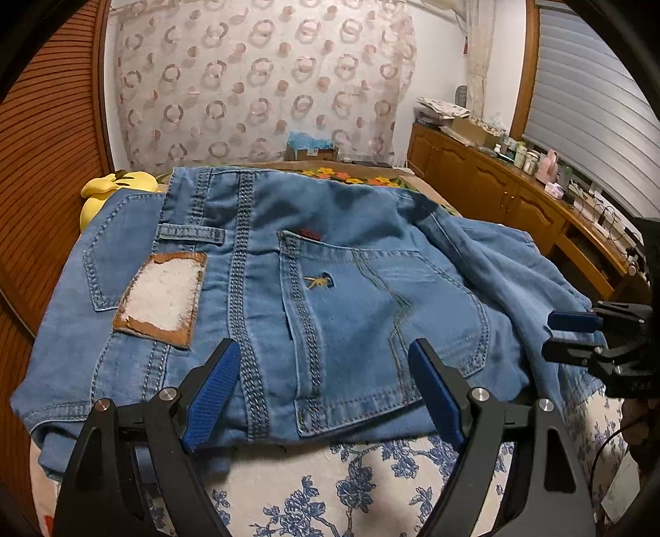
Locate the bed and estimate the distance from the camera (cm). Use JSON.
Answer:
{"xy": [371, 488], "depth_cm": 11.4}

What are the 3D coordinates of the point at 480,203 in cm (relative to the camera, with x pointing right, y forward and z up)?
(95.5, 130.2, 44.8)

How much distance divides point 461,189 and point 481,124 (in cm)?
54.9

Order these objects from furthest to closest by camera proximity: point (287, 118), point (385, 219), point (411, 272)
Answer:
point (287, 118) → point (385, 219) → point (411, 272)

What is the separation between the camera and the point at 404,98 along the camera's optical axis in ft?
5.043

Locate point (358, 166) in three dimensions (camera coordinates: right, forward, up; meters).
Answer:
(0.180, 1.251, 0.582)

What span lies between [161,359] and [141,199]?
0.590 feet

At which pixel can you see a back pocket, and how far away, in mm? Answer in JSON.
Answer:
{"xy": [388, 326], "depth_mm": 174}

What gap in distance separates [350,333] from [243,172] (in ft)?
0.491

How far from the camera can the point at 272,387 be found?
125mm

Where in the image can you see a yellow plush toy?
(111, 190)

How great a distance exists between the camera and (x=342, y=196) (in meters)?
0.228

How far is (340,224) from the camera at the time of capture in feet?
0.740

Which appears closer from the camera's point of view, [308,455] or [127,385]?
[127,385]

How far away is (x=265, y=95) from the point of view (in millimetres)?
1353

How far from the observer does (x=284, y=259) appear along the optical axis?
0.627 feet

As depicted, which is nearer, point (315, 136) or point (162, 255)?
point (162, 255)

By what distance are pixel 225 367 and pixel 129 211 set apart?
7.89 inches

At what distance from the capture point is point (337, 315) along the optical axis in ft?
0.573

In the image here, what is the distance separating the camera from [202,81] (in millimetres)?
1149

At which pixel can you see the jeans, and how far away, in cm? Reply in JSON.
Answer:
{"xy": [330, 289], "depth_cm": 19.0}
